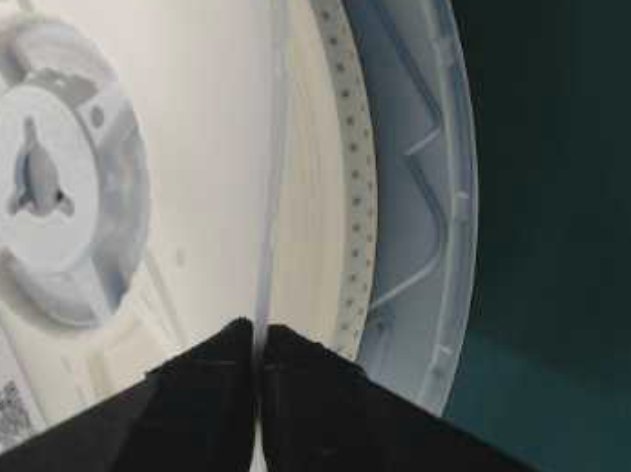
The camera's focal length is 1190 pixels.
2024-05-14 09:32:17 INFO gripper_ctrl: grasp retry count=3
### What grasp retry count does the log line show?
The log shows a grasp retry count of 3.

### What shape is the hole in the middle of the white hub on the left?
It's a round hole with three narrow slots radiating out from it.

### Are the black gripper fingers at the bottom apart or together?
They look closed together, with at most a thin gap between the tips.

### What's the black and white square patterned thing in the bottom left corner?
a QR-style code

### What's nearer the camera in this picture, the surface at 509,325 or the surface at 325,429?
The surface at 325,429.

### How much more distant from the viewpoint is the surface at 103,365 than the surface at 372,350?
Around 3.4 centimeters.

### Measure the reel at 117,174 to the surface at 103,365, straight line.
Around 3.6 centimeters.

